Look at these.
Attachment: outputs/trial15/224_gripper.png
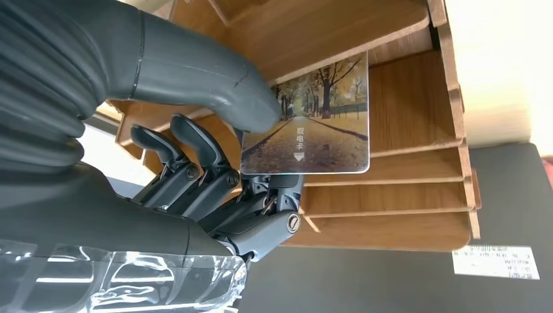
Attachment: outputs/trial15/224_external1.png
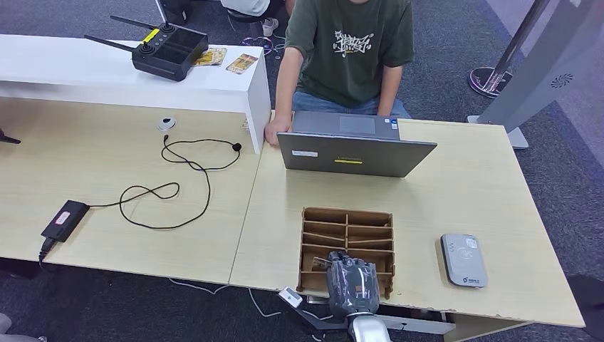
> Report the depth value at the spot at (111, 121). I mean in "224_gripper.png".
0.362 metres
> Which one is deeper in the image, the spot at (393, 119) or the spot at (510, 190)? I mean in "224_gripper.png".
the spot at (510, 190)
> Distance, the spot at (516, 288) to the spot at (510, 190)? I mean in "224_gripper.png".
0.104 metres
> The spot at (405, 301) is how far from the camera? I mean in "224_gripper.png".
0.298 metres
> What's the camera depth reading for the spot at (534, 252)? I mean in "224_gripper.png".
0.273 metres
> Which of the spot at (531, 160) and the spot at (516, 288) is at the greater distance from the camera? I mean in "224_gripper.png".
the spot at (531, 160)
